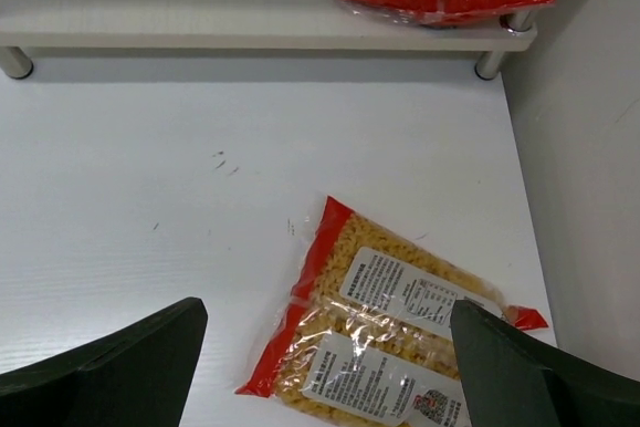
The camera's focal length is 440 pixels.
Find: distance between gripper tips and the shelf leg at column 10, row 59. Answer in a sentence.
Answer:
The shelf leg at column 10, row 59 sits 41.7 cm from the gripper's fingertips.
